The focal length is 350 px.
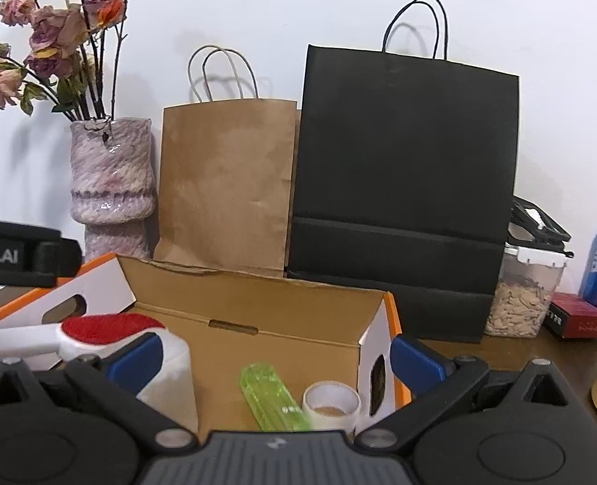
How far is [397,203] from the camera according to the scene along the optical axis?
37.1 cm

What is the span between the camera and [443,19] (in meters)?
0.399

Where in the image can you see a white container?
[170,372]

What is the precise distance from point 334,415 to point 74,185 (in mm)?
437

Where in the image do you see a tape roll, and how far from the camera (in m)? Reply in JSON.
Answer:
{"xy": [331, 403], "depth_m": 0.253}

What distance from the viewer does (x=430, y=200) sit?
0.363 metres

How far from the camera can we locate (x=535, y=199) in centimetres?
44.5

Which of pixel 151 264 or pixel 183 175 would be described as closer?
pixel 151 264

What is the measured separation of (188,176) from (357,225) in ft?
0.788

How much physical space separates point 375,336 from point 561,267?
0.905 feet

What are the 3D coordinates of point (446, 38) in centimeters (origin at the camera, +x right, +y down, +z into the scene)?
(20.8, -28.3, 39.2)

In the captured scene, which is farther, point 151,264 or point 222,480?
point 151,264

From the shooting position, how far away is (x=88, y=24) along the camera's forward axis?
303 mm

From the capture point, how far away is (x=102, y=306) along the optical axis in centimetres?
34.4

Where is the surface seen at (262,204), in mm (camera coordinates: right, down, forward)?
(-45, -48, 432)

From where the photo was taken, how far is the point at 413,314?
15.45 inches

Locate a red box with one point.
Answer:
[578, 319]

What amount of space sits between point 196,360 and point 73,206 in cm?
29.7

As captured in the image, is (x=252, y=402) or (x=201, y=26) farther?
(x=201, y=26)

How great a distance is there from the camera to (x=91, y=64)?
1.304ft
